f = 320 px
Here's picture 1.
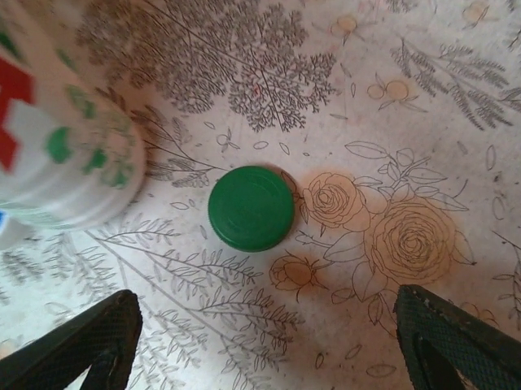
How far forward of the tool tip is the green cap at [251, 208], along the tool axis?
roughly 58 mm
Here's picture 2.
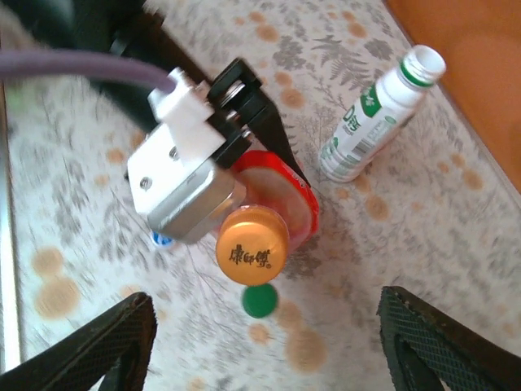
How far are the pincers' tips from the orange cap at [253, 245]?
roughly 35 mm
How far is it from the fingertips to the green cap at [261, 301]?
roughly 272 mm
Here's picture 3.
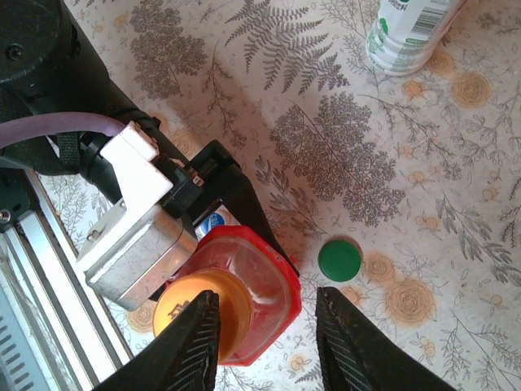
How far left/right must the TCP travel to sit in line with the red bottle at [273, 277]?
right: 3 mm
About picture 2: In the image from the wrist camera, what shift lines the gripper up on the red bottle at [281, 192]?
right: 8 mm; up: 0 mm
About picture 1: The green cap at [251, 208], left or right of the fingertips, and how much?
left: 7 mm
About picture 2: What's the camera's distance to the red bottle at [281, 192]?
roughly 165 mm
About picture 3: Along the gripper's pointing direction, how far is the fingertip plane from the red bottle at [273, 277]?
roughly 41 mm
